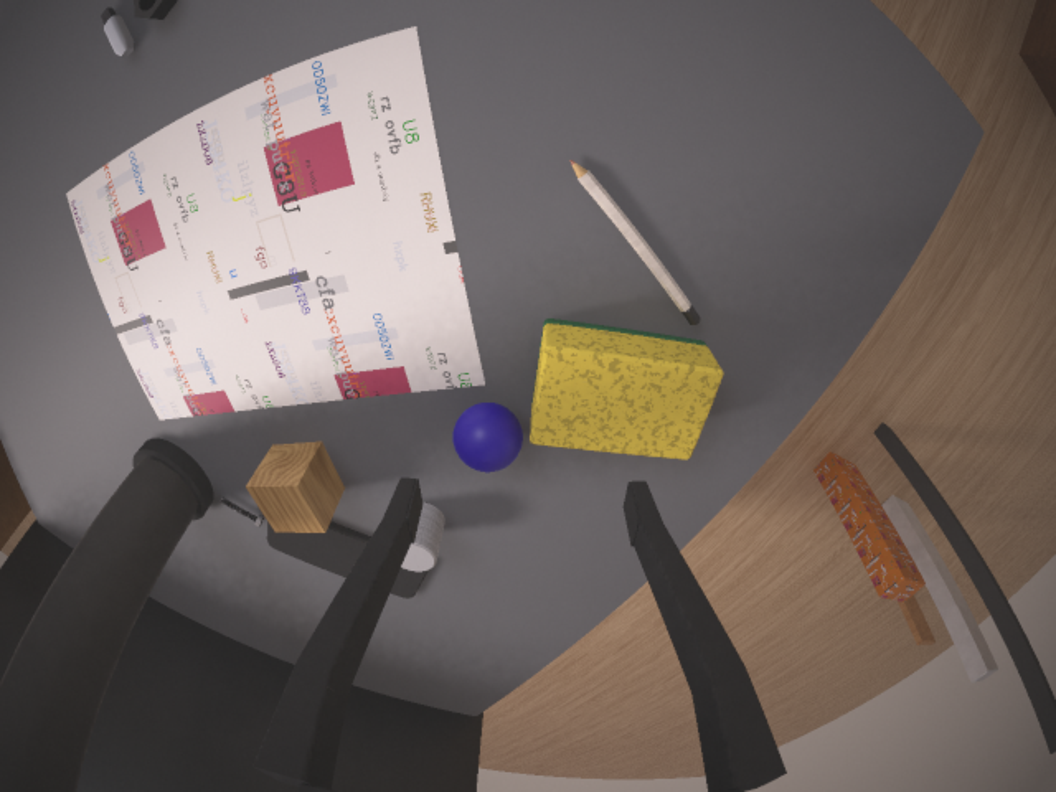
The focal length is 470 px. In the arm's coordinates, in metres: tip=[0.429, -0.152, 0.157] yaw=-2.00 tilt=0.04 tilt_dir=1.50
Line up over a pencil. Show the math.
Pencil: pixel (636, 241)
Where the gripper would land: (532, 331)
Offset right in the image ≈ 0.052 m
Offset up in the image ≈ 0.058 m
Image right, in the arm's axes = (cos(yaw), sin(yaw)) = (cos(-2.00), sin(-2.00)) = (-0.416, -0.909)
Image up, in the arm's axes = (-sin(yaw), cos(yaw)) = (0.909, -0.416)
Move = offset right * image right + offset up * image up = 0.052 * (-0.416, -0.909) + 0.058 * (0.909, -0.416) = (0.031, -0.071) m
Goal = tip + move = (0.429, -0.152) + (0.031, -0.071) = (0.460, -0.223) m
Distance to move = sqrt(0.031^2 + (-0.071)^2) = 0.077 m
Lined up already (within 0.02 m)? 0.077 >= 0.02, so no
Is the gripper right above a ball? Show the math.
Ball: pixel (487, 438)
Where the gripper would land: (532, 331)
Offset right in the image ≈ -0.024 m
Offset up in the image ≈ -0.048 m
Image right, in the arm's axes = (cos(yaw), sin(yaw)) = (cos(-2.00), sin(-2.00)) = (-0.416, -0.909)
Image up, in the arm's axes = (-sin(yaw), cos(yaw)) = (0.909, -0.416)
Move = offset right * image right + offset up * image up = -0.024 * (-0.416, -0.909) + (-0.048) * (0.909, -0.416) = (-0.034, 0.042) m
Goal = tip + move = (0.429, -0.152) + (-0.034, 0.042) = (0.395, -0.110) m
Distance to move = sqrt((-0.034)^2 + 0.042^2) = 0.054 m
Lined up (within 0.02 m)? 0.054 >= 0.02, so no
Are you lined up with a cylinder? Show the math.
Cylinder: pixel (426, 540)
Where the gripper would land: (532, 331)
Offset right in the image ≈ -0.073 m
Offset up in the image ≈ -0.149 m
Image right, in the arm's axes = (cos(yaw), sin(yaw)) = (cos(-2.00), sin(-2.00)) = (-0.416, -0.909)
Image up, in the arm's axes = (-sin(yaw), cos(yaw)) = (0.909, -0.416)
Move = offset right * image right + offset up * image up = -0.073 * (-0.416, -0.909) + (-0.149) * (0.909, -0.416) = (-0.105, 0.128) m
Goal = tip + move = (0.429, -0.152) + (-0.105, 0.128) = (0.324, -0.024) m
Distance to move = sqrt((-0.105)^2 + 0.128^2) = 0.166 m
Lined up (within 0.02 m)? 0.166 >= 0.02, so no
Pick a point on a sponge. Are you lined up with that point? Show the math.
Sponge: pixel (621, 390)
Where the gripper would land: (532, 331)
Offset right in the image ≈ 0.047 m
Offset up in the image ≈ -0.015 m
Image right, in the arm's axes = (cos(yaw), sin(yaw)) = (cos(-2.00), sin(-2.00)) = (-0.416, -0.909)
Image up, in the arm's axes = (-sin(yaw), cos(yaw)) = (0.909, -0.416)
Move = offset right * image right + offset up * image up = 0.047 * (-0.416, -0.909) + (-0.015) * (0.909, -0.416) = (-0.033, -0.036) m
Goal = tip + move = (0.429, -0.152) + (-0.033, -0.036) = (0.396, -0.188) m
Distance to move = sqrt((-0.033)^2 + (-0.036)^2) = 0.049 m
Lined up (within 0.02 m)? 0.049 >= 0.02, so no
